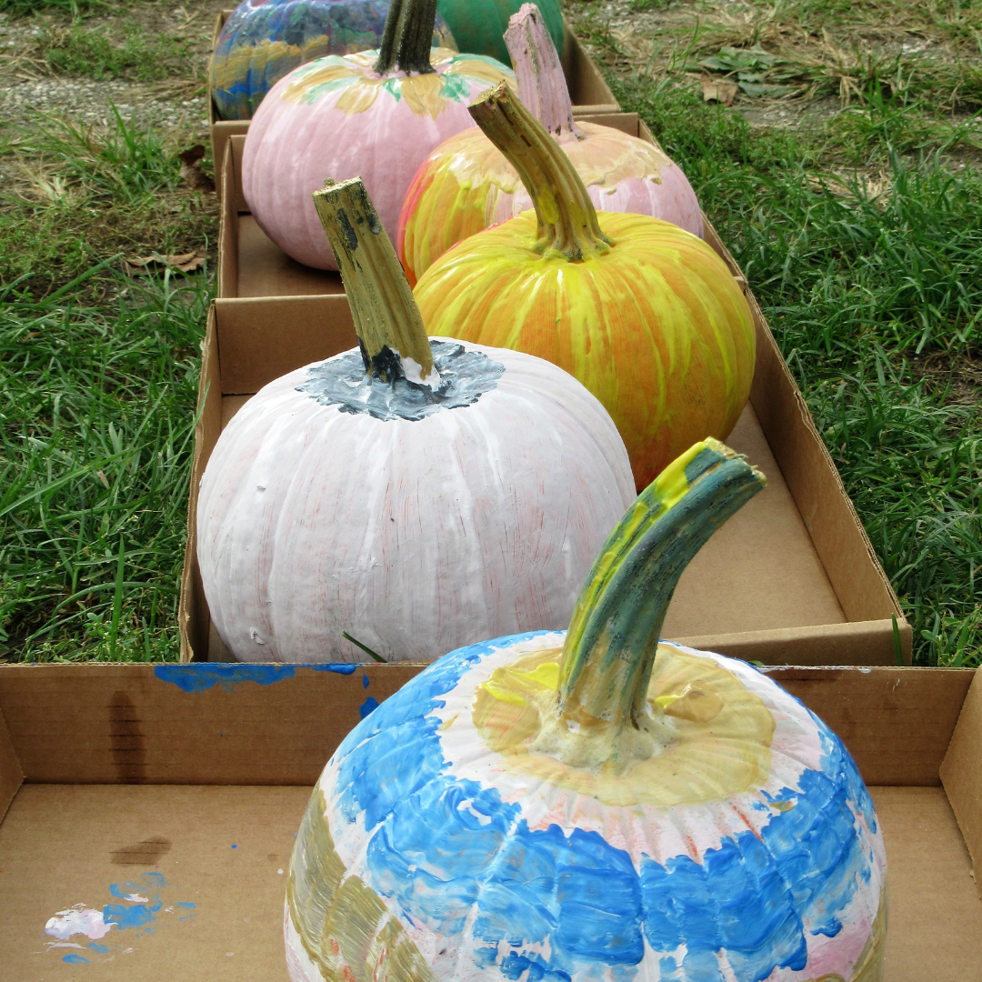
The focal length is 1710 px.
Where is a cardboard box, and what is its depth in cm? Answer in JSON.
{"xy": [739, 569], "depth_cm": 94.7}
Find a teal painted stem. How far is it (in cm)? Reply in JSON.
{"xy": [646, 581], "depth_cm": 59.5}
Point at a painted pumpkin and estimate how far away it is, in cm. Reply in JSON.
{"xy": [402, 485], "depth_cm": 77.0}
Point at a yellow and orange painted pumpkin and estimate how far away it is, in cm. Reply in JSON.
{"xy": [601, 301], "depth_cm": 89.8}
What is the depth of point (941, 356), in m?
1.200
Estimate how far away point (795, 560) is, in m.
0.953
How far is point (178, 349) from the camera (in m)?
1.225
